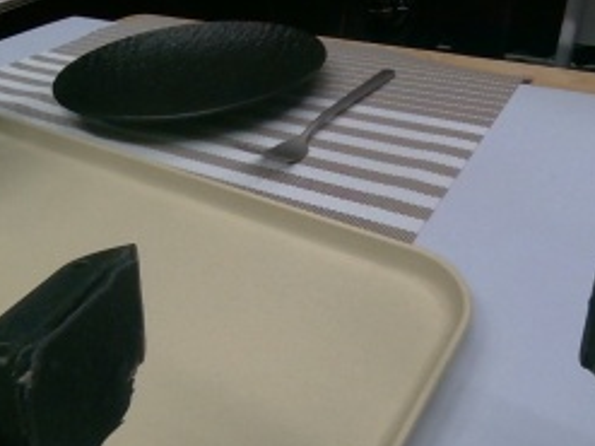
In this image, is the spot at (485,420) over 0.1 m away from the camera?
[1] Yes [2] No
[1] Yes
In terms of distance to the camera, which is greater: the spot at (393,220) or the spot at (90,114)?
[1] the spot at (90,114) [2] the spot at (393,220)
[1] the spot at (90,114)
quick check: the spot at (304,242) or the spot at (75,73) closer to cam?
[1] the spot at (75,73) [2] the spot at (304,242)
[2] the spot at (304,242)
